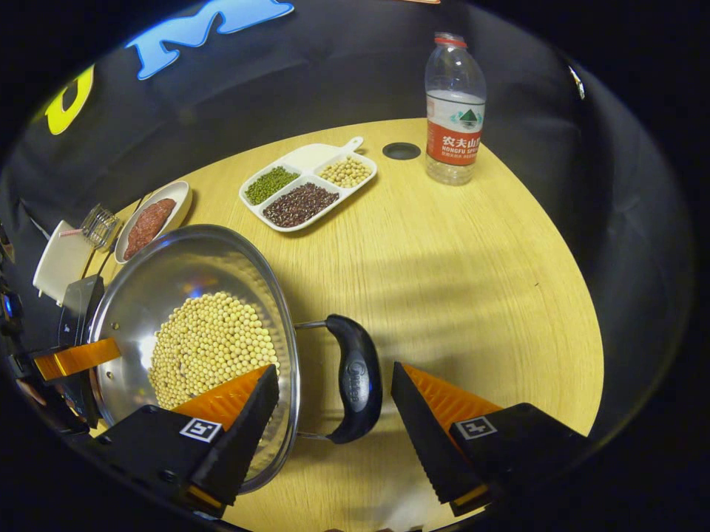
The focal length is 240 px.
Query: Estimate depth: the surface at column 161, row 301. Answer in a sentence.
Result: The depth of the surface at column 161, row 301 is 207mm.
Query: From this vantage point, how far off is the surface at column 515, row 391? Answer in a sentence.
Result: The surface at column 515, row 391 has a depth from the camera of 121mm.
Query: Which is farther out, the surface at column 203, row 256 or the surface at column 483, row 300? Answer in a sentence.
Result: Between the surface at column 203, row 256 and the surface at column 483, row 300, the one lying at greater depth is the surface at column 203, row 256.
Query: which one closer to camera, the counter at pixel column 451, row 281 or the surface at column 223, row 125? Answer in a sentence.
Result: Between the counter at pixel column 451, row 281 and the surface at column 223, row 125, the one that comes first in depth is the counter at pixel column 451, row 281.
Query: dist the surface at column 483, row 300 to the surface at column 135, row 266? Answer in a sentence.
Result: Taking depth into account, the surface at column 483, row 300 and the surface at column 135, row 266 are 344mm apart.
Query: What's the length of the vector from the surface at column 210, row 245 to the counter at pixel column 451, row 281? Answer in a sentence.
Result: The surface at column 210, row 245 and the counter at pixel column 451, row 281 sit about 211mm from each other.
